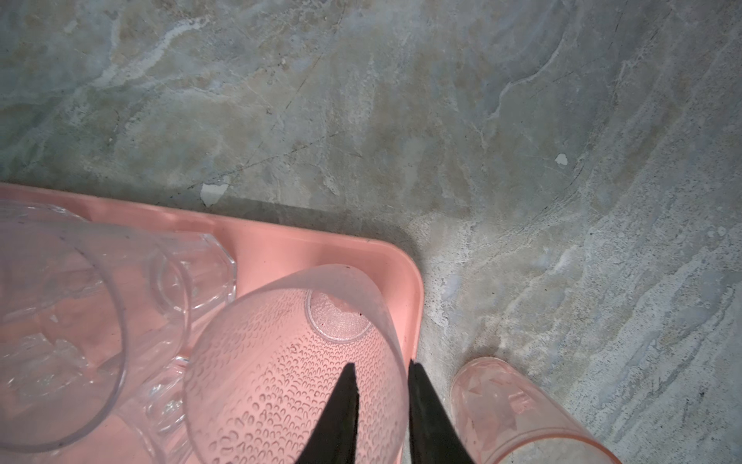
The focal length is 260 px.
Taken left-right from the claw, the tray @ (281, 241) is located seventy millimetres to the left.
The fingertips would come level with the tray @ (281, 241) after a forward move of one hundred millimetres.
